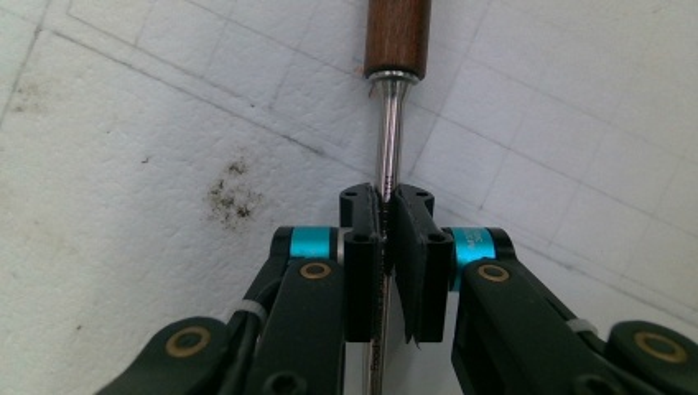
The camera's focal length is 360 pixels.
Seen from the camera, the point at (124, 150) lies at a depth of 11cm.
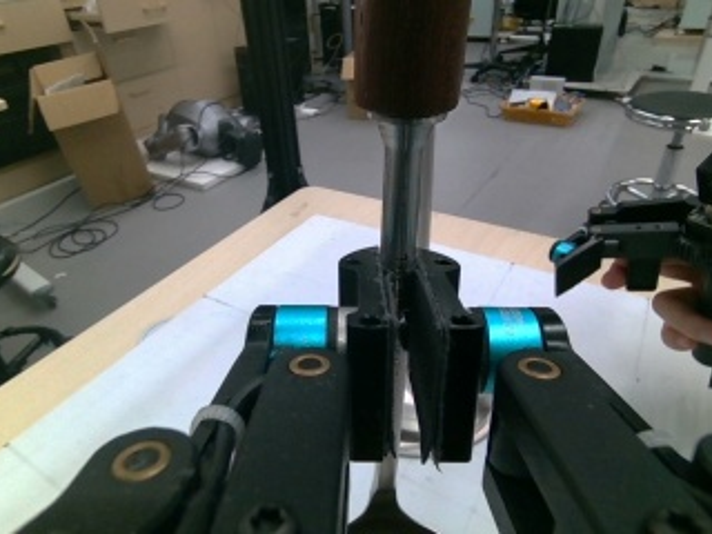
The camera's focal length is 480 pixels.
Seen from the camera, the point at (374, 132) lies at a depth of 277cm.
